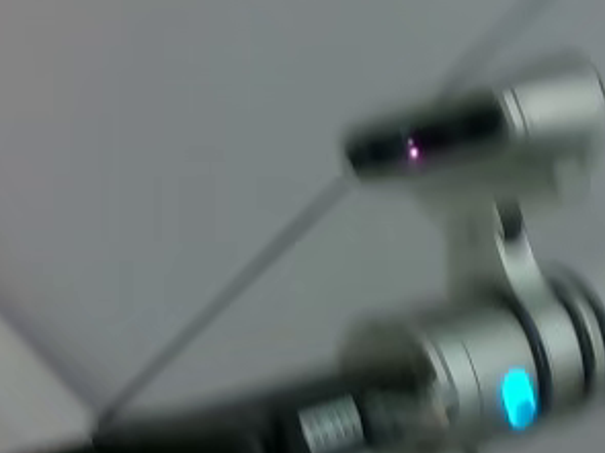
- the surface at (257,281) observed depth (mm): 849
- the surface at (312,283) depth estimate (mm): 843
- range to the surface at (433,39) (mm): 843
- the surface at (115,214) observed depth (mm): 865
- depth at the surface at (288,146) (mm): 852
